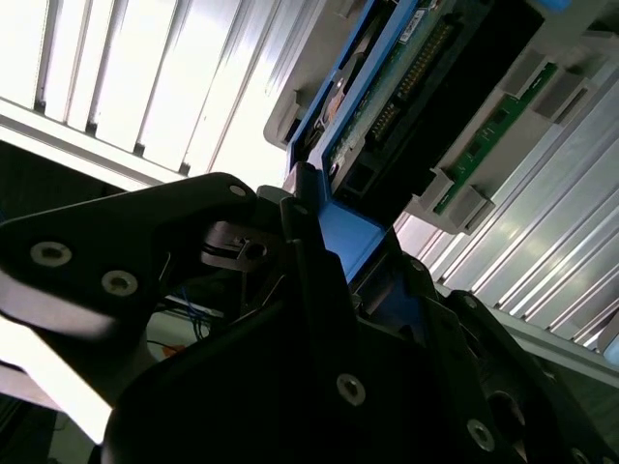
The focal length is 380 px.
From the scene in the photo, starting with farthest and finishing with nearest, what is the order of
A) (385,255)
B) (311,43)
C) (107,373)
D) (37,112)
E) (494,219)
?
(494,219) → (37,112) → (311,43) → (385,255) → (107,373)

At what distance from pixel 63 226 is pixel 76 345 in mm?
23

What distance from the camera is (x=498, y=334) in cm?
11.1

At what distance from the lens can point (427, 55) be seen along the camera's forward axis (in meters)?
0.11

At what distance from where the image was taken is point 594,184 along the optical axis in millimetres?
345

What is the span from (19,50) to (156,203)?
288 millimetres

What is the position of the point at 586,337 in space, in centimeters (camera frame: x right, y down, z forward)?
(33.0, 12.8, 44.9)

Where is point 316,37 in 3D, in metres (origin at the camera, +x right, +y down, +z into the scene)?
(0.006, -0.139, 0.274)

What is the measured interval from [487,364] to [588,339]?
45.8 centimetres

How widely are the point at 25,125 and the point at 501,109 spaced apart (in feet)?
1.25

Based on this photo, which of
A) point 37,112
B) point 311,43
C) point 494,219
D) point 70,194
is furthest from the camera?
point 70,194

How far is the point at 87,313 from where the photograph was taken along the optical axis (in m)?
0.06

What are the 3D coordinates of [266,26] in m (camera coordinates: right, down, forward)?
(-0.031, -0.148, 0.277)

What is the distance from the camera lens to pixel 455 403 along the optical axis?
0.07 meters

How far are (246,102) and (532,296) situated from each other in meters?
0.36

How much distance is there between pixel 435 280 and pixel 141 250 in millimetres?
364

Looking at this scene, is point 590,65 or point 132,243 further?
point 590,65

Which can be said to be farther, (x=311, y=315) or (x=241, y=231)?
(x=241, y=231)

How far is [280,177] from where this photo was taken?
1.107 feet

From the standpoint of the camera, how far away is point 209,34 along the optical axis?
27.8cm

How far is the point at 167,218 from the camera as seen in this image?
0.09 m

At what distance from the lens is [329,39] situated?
275 millimetres
